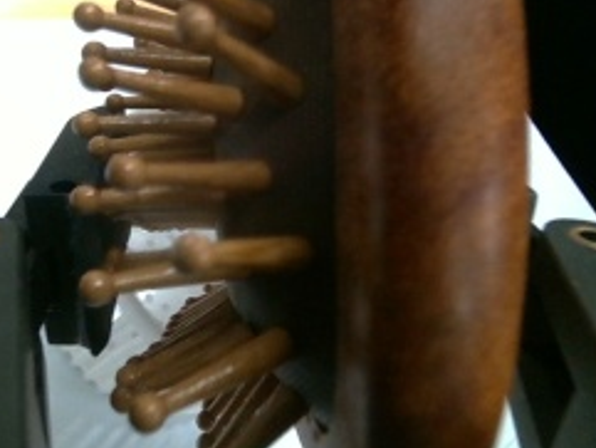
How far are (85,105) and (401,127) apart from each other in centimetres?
23.6

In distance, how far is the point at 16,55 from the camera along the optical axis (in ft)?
0.791

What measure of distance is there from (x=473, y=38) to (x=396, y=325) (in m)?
0.029

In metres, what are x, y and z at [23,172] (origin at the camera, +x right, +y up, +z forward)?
(-0.120, 0.022, 0.219)

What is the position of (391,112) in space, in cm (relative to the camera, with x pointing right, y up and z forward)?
(0.9, 1.1, 5.4)

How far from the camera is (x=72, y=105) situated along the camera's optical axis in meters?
0.248

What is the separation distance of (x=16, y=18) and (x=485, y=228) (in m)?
0.295

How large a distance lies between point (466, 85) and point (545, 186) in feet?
1.558

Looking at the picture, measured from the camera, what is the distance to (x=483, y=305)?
5.6cm

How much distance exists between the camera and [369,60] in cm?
5.4

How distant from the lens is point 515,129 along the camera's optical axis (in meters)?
0.055

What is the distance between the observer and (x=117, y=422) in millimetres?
199

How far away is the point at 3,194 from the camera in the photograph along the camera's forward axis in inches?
8.22

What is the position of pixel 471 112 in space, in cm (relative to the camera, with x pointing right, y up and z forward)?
(1.6, 1.1, 5.3)

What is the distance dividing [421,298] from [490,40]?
0.084 ft

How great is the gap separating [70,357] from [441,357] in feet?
0.573

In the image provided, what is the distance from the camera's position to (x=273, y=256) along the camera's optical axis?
0.231ft

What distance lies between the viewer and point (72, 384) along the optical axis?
194mm
